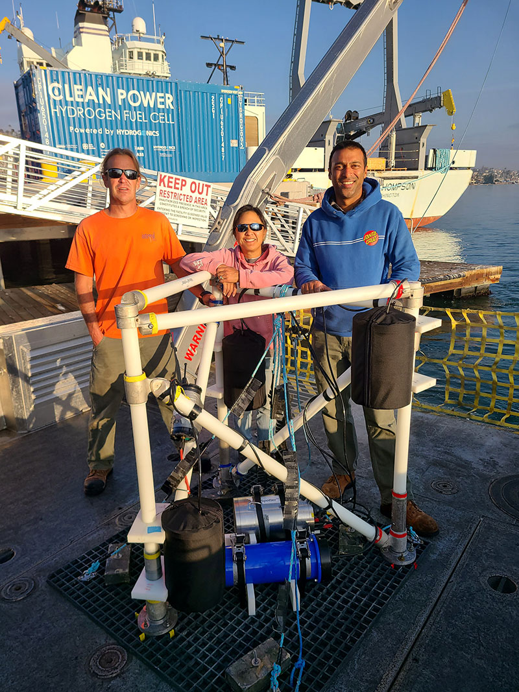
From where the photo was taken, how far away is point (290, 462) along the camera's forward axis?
2.42 m

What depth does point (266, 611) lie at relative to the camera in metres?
2.46

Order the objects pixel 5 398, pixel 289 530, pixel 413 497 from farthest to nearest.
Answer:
pixel 5 398
pixel 413 497
pixel 289 530

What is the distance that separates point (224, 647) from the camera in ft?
7.30

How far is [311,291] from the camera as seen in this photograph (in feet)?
8.80

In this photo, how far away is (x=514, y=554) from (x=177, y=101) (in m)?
28.8

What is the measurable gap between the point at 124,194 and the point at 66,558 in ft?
8.21

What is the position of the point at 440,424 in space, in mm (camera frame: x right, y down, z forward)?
(1810, 786, 4520)

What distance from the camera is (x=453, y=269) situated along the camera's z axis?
2217 cm

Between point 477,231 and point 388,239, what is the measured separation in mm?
57652

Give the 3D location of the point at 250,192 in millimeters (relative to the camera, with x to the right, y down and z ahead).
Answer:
(-103, -1686, 4949)

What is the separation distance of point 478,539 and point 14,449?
398 centimetres

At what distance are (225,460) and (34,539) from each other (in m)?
1.41

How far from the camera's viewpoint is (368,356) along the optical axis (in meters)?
2.24

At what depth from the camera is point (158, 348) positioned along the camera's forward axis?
12.0 feet

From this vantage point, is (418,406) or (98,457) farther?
(418,406)

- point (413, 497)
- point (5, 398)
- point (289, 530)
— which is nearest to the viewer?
point (289, 530)

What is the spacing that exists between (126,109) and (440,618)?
28.1 meters

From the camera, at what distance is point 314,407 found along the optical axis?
279 centimetres

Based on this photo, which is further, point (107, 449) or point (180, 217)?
point (180, 217)

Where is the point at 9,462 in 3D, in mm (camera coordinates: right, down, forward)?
(-2245, 1042, 4051)

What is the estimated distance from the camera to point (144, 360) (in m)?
3.60

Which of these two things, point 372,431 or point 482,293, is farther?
point 482,293
